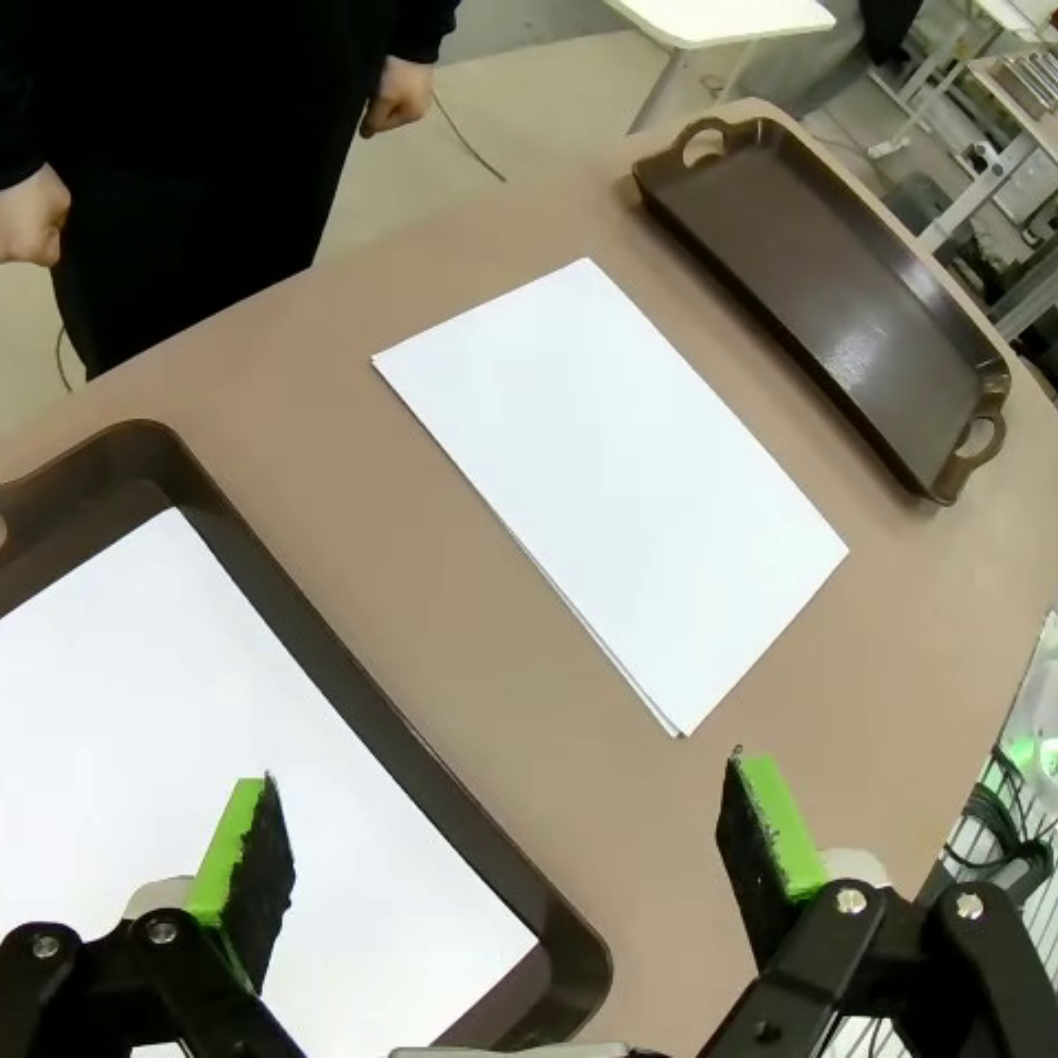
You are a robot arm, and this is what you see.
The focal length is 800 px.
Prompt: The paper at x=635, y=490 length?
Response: 299 mm

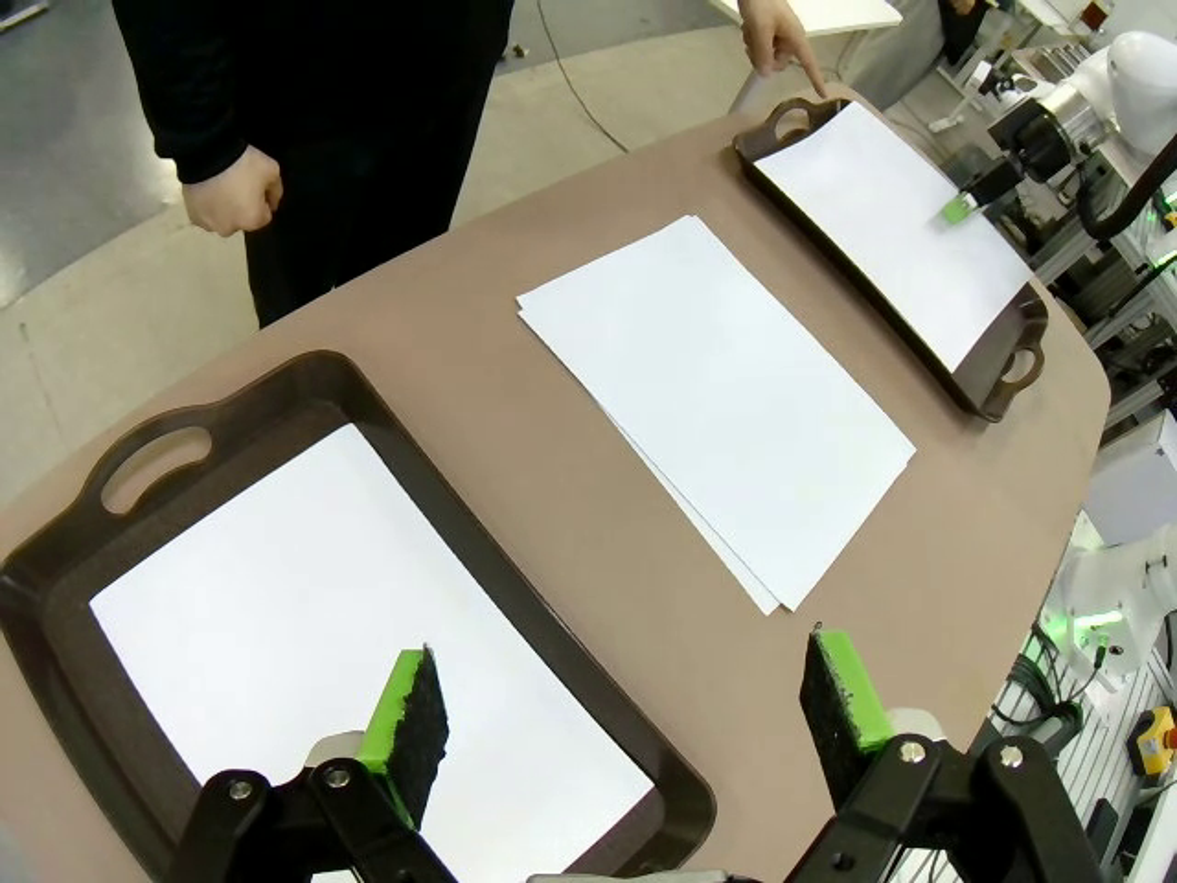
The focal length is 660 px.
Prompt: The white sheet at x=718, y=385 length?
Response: 299 mm

